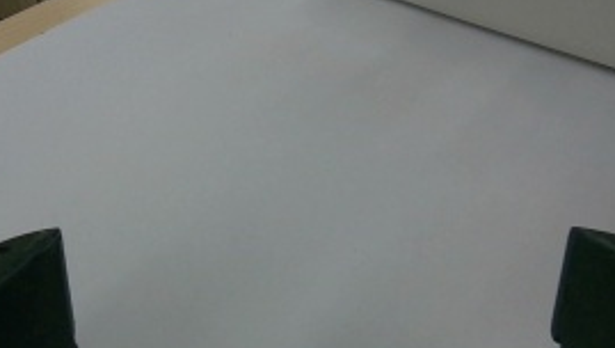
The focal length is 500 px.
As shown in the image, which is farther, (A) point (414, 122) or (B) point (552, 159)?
(A) point (414, 122)

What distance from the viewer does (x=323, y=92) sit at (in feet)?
1.042

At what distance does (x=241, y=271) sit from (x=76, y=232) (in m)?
0.087

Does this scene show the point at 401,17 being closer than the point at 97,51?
No

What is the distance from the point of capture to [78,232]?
23.7cm

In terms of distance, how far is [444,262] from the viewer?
22.5 cm

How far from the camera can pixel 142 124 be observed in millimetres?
297

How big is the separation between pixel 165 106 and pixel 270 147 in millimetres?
79

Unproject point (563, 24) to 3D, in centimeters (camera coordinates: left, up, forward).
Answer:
(-15.6, 9.1, 32.2)

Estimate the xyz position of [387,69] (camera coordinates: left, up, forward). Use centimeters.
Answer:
(-5.1, 6.7, 33.4)

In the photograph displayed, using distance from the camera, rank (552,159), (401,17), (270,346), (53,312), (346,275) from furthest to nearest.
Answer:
1. (401,17)
2. (552,159)
3. (346,275)
4. (270,346)
5. (53,312)

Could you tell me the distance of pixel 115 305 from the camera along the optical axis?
20.7 cm

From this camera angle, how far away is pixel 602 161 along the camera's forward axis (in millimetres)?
272

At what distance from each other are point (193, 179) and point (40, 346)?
0.193 m

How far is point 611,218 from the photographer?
9.60 inches

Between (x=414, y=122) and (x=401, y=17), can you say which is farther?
(x=401, y=17)

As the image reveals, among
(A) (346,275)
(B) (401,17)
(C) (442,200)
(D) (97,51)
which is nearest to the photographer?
(A) (346,275)

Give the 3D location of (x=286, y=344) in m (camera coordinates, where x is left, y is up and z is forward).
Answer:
(0.009, -0.069, 0.196)

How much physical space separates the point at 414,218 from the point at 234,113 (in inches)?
5.03

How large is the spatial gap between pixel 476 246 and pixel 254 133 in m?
0.135

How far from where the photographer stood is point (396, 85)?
0.322m

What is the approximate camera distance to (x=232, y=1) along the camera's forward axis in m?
0.409

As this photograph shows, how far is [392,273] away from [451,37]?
0.681ft
